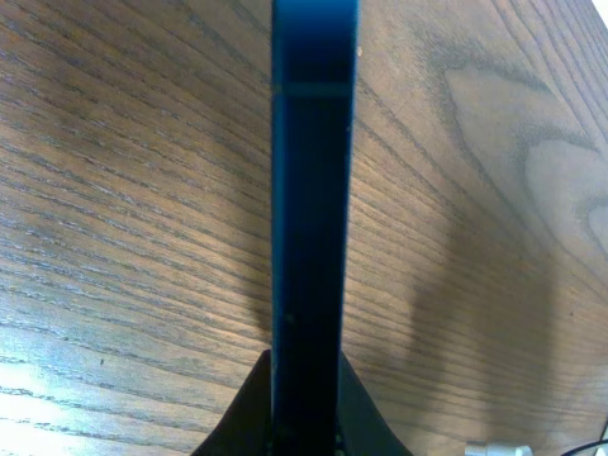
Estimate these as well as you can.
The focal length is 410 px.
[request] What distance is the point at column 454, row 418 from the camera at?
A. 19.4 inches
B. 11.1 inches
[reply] B
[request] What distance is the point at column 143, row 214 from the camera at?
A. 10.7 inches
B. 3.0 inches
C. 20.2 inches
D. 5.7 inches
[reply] D
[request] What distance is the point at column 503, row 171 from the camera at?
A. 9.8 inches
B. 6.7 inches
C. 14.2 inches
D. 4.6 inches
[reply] A
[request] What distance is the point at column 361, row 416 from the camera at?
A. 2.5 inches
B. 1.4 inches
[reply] A
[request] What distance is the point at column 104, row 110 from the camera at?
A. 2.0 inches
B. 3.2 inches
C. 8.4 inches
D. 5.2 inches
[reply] D
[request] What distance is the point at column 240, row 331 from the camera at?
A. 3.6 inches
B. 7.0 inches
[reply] B
